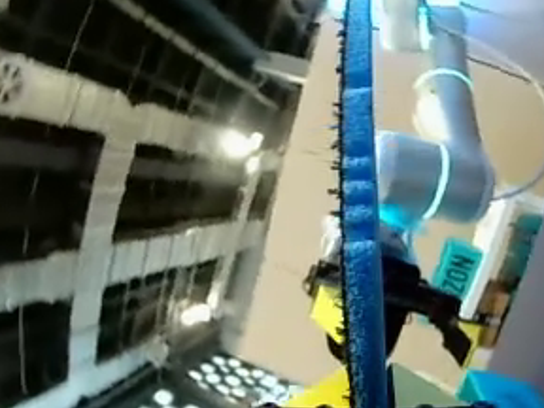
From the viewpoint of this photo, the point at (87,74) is 170 inches away.
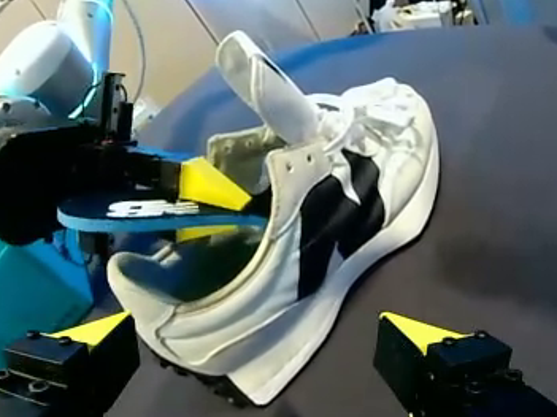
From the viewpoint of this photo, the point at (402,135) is 9 inches away.
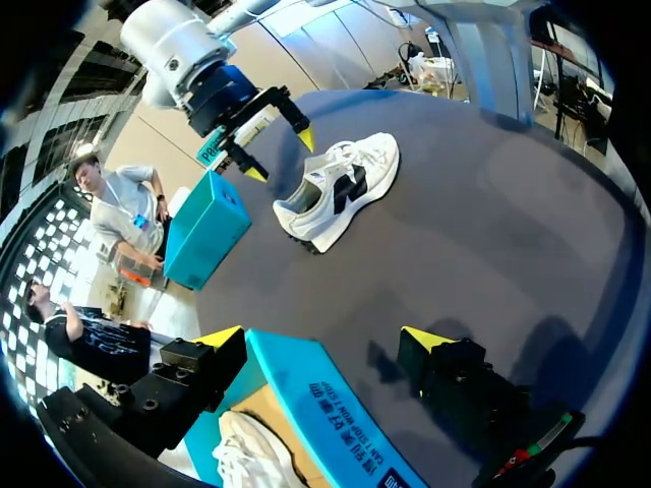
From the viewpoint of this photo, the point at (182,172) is 82 inches away.
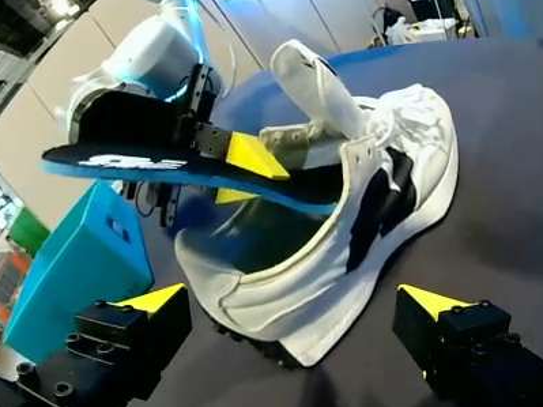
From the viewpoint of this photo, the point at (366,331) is 7 inches away.
